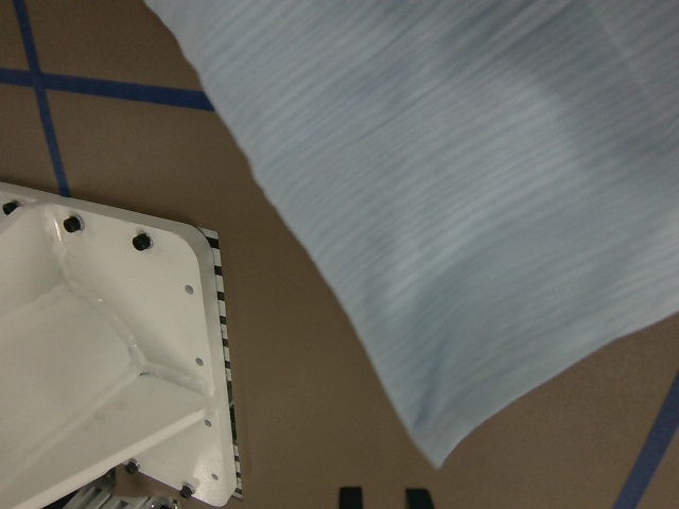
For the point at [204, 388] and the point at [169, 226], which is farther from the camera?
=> The point at [204, 388].
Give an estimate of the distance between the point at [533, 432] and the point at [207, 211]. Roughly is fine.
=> 24 centimetres.
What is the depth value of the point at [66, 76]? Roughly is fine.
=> 31 centimetres.
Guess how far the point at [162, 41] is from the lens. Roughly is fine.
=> 27 centimetres.
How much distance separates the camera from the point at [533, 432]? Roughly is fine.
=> 28 centimetres.
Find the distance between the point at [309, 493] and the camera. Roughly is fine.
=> 41 centimetres.
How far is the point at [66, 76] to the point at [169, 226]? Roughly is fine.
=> 11 centimetres.
